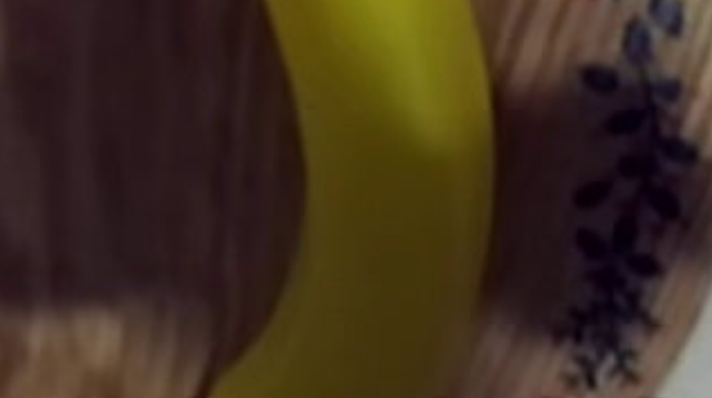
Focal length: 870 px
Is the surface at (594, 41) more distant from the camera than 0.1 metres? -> yep
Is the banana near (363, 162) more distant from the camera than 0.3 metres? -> nope
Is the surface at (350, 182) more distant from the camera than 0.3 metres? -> nope
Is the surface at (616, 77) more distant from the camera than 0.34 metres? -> nope
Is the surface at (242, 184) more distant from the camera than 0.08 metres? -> yep
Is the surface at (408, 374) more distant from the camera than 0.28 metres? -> nope
